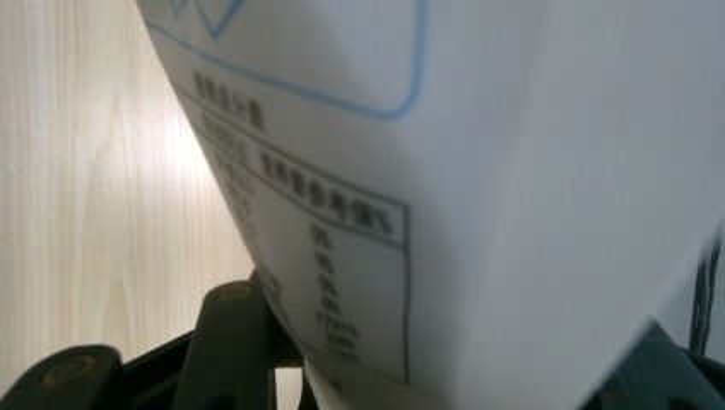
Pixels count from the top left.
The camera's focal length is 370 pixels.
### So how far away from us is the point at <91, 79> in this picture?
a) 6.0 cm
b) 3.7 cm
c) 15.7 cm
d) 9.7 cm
c) 15.7 cm

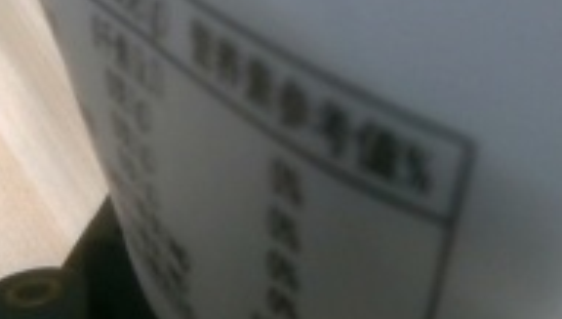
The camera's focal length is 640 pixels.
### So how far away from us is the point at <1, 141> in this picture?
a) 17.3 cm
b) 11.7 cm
a) 17.3 cm

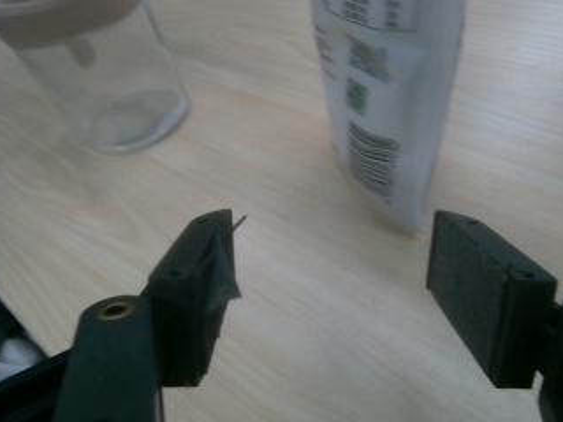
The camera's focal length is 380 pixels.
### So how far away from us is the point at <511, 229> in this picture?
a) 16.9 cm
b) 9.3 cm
a) 16.9 cm

